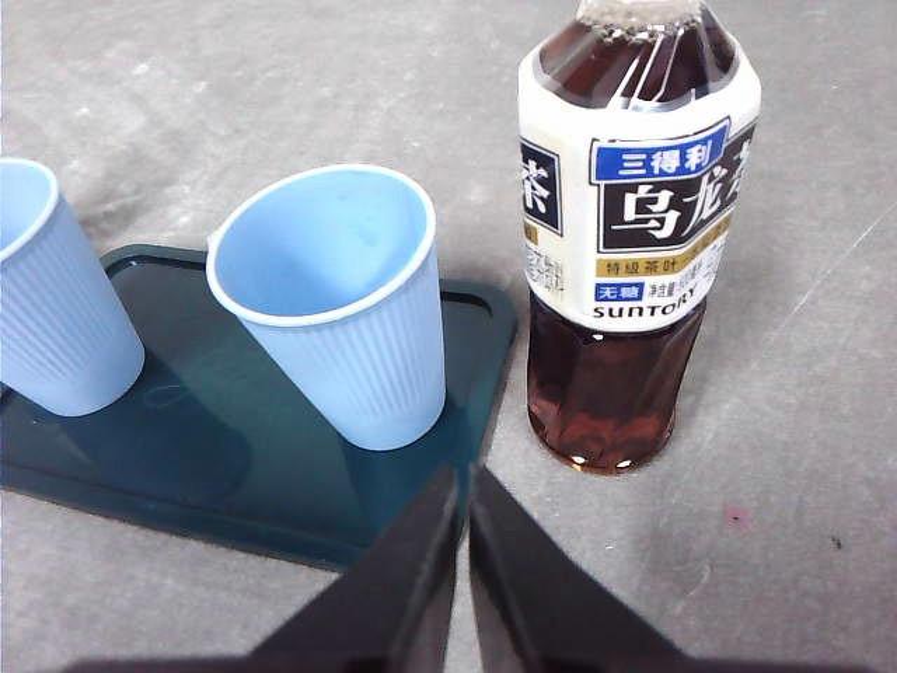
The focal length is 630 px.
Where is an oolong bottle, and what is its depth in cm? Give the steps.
Location: (632, 239)
Endpoints: (524, 236), (726, 236)
Size in the image = 726 - 524 = 202 px
True size ~ 5.9 cm
Distance from the camera = focal length * true size / size in the image = 630 * 5.9 / 202 = 18.4 cm
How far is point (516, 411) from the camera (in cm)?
30.6
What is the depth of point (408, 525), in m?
0.096
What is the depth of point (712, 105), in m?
0.148
